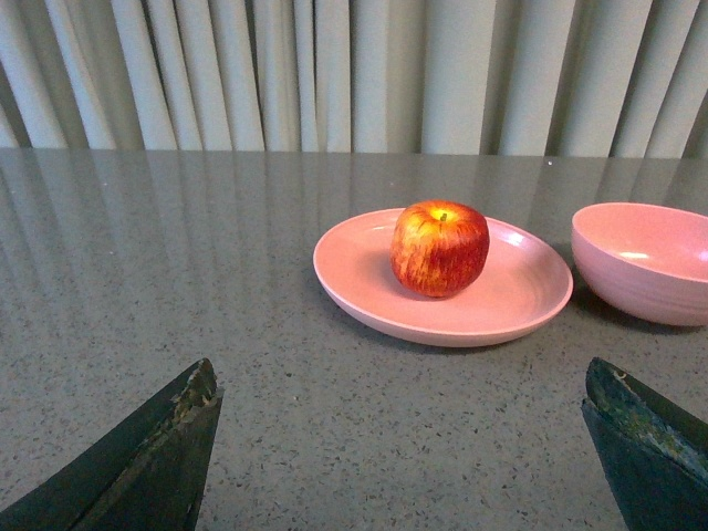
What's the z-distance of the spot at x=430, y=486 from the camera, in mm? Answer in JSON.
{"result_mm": 200}

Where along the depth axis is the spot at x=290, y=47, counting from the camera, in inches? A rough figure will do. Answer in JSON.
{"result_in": 25}

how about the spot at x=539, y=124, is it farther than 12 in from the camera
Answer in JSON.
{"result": true}

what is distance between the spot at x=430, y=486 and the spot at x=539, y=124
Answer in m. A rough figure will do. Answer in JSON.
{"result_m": 0.65}

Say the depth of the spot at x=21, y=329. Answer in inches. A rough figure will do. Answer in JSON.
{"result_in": 12}

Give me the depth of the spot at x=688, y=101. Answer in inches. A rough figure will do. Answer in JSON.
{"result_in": 26}

